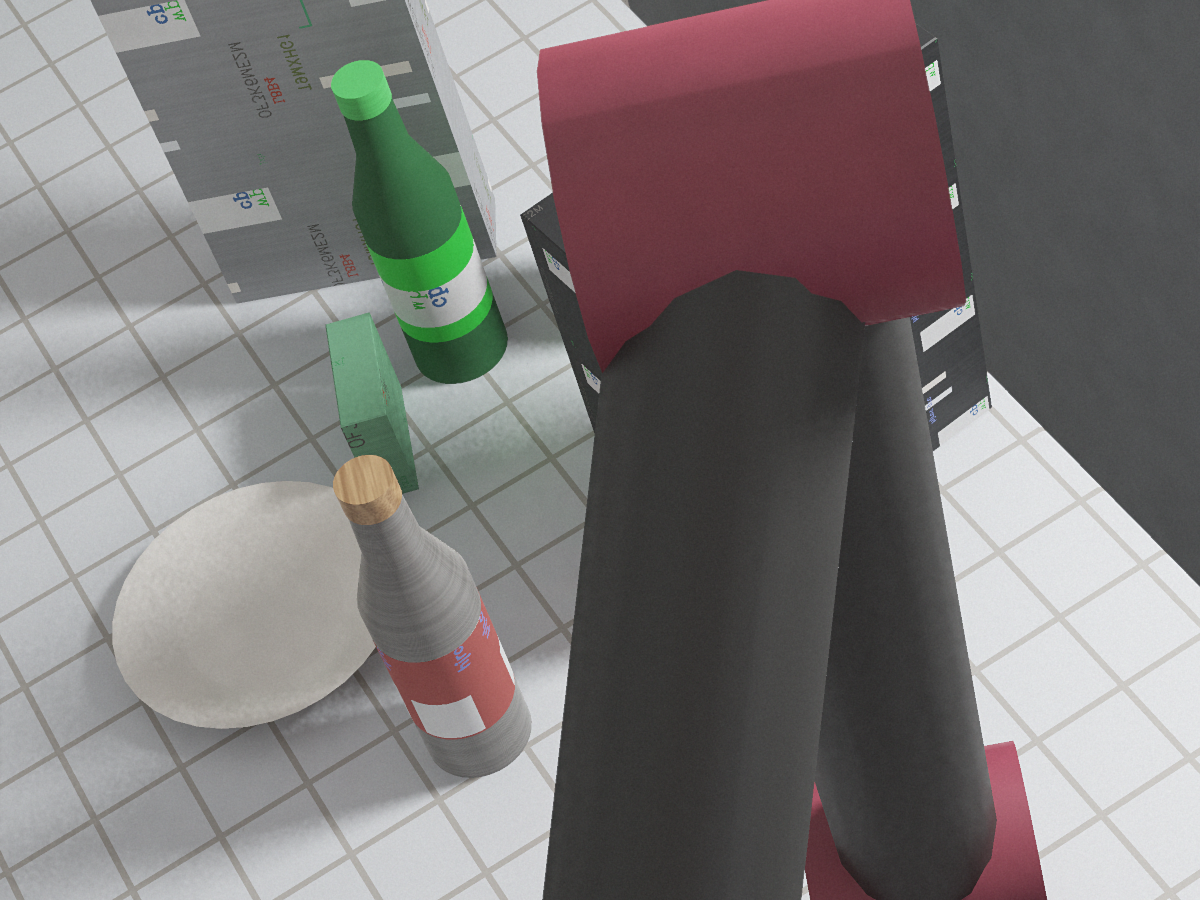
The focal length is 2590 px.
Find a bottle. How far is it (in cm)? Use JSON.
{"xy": [431, 629], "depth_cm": 130.7}
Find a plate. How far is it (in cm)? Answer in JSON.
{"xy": [244, 608], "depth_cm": 151.5}
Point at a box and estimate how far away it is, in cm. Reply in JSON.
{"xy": [370, 397], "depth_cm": 150.2}
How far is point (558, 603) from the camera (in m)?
1.474
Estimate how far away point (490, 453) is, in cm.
155.3
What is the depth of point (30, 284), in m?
1.728
